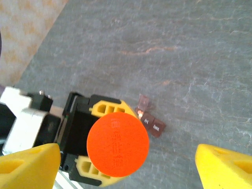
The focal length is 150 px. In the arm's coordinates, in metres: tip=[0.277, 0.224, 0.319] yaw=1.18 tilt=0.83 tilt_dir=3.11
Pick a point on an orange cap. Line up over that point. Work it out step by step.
Orange cap: pixel (118, 144)
Where the gripper would land: (142, 148)
Offset right in the image ≈ -0.018 m
Offset up in the image ≈ 0.004 m
Image right, in the arm's axes = (cos(yaw), sin(yaw)) = (cos(1.18), sin(1.18)) = (0.381, 0.925)
Image up, in the arm's axes = (-sin(yaw), cos(yaw)) = (-0.925, 0.381)
Move = offset right × image right + offset up × image up = -0.018 × (0.381, 0.925) + 0.004 × (-0.925, 0.381) = (-0.011, -0.015) m
Goal = tip + move = (0.277, 0.224) + (-0.011, -0.015) = (0.266, 0.209) m
Distance to move = √((-0.011)² + (-0.015)²) = 0.019 m
Already lined up (within 0.02 m)? 0.019 < 0.02, so yes
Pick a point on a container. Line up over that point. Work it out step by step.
Container: pixel (153, 124)
Where the gripper would land: (142, 148)
Offset right in the image ≈ -0.041 m (measured parallel to the ground, though from here the point appears right of the landing spot)
Offset up in the image ≈ 0.046 m
Image right, in the arm's axes = (cos(yaw), sin(yaw)) = (cos(1.18), sin(1.18)) = (0.381, 0.925)
Image up, in the arm's axes = (-sin(yaw), cos(yaw)) = (-0.925, 0.381)
Move = offset right × image right + offset up × image up = -0.041 × (0.381, 0.925) + 0.046 × (-0.925, 0.381) = (-0.058, -0.020) m
Goal = tip + move = (0.277, 0.224) + (-0.058, -0.020) = (0.219, 0.204) m
Distance to move = √((-0.058)² + (-0.020)²) = 0.061 m
Already lined up (within 0.02 m)? 0.061 ≥ 0.02, so no
